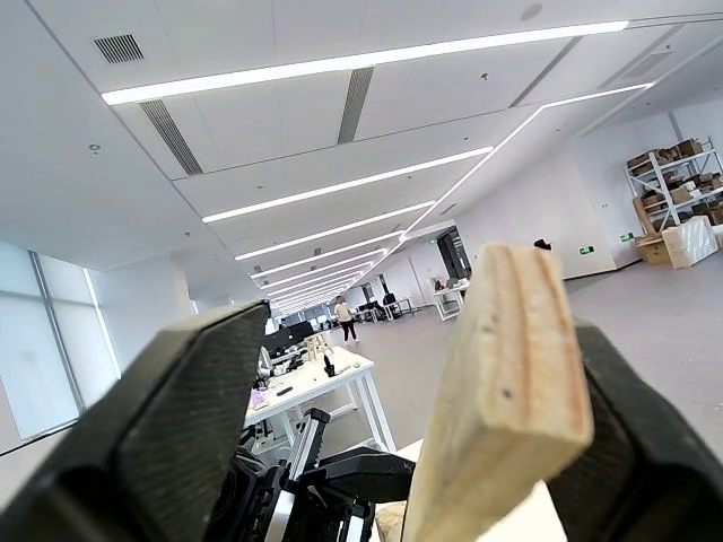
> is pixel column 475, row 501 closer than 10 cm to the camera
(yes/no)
Yes.
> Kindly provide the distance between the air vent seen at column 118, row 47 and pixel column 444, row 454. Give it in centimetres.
250.2
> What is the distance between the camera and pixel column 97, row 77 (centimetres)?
185.4
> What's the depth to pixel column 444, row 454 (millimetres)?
77
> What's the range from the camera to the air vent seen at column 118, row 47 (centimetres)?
175.3
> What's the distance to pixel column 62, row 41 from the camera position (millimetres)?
1617
